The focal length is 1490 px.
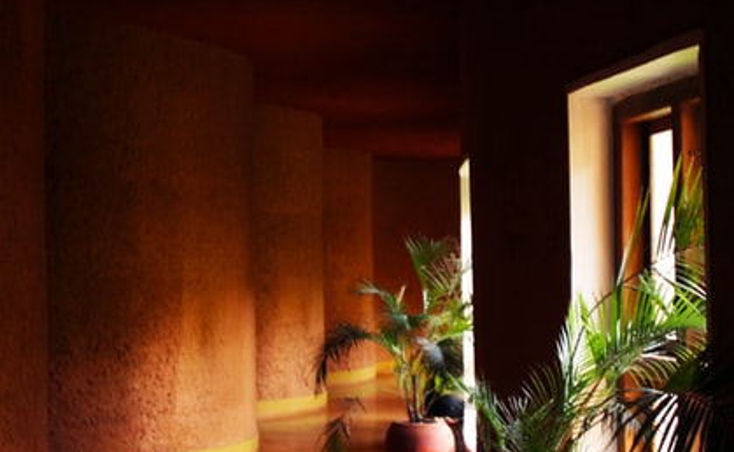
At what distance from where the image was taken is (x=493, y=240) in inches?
315

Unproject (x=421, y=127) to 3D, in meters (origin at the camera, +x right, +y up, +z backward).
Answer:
(0.66, 1.21, -18.09)

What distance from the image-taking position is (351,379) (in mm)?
19516

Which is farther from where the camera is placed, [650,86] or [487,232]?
[487,232]

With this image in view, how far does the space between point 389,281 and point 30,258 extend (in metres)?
16.3

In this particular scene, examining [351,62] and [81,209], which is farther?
[351,62]

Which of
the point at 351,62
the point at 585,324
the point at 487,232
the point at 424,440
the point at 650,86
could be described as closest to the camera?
the point at 585,324

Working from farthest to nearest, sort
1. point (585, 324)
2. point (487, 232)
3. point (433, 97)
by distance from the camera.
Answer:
point (433, 97) → point (487, 232) → point (585, 324)

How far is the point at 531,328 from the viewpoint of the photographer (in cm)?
689

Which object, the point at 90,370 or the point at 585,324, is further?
the point at 90,370

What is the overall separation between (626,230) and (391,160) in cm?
1710

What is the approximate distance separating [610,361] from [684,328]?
0.91 ft

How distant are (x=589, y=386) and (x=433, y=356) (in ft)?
14.8

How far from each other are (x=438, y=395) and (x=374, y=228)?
491 inches

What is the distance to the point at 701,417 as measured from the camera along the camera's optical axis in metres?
3.99

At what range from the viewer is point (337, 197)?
64.1 feet

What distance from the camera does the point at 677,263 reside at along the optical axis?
4867mm

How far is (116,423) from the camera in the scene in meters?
10.1

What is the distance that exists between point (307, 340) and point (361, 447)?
3571mm

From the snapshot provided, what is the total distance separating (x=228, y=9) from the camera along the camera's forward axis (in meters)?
9.75

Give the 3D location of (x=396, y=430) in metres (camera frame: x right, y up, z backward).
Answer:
(0.20, -1.37, -9.96)

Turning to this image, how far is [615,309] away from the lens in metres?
4.69

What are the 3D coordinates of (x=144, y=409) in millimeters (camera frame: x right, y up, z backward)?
(-1535, -1264, -10259)
